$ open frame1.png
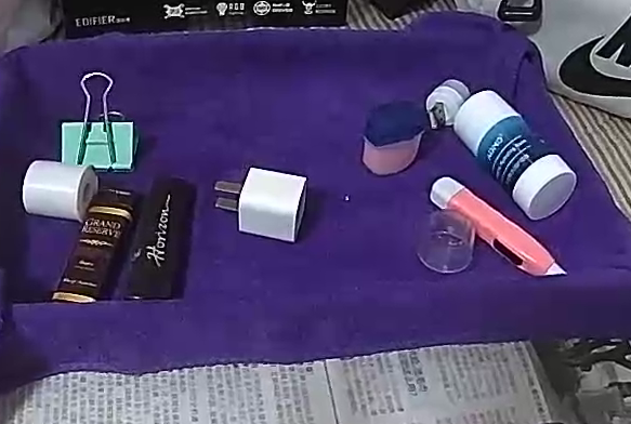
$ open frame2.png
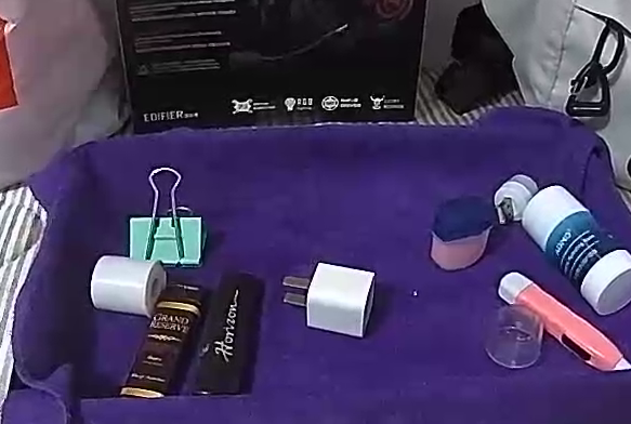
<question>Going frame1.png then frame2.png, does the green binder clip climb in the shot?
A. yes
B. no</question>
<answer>B</answer>
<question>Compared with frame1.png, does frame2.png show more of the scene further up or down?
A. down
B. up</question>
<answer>B</answer>
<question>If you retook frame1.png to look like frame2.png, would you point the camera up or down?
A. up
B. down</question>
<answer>A</answer>
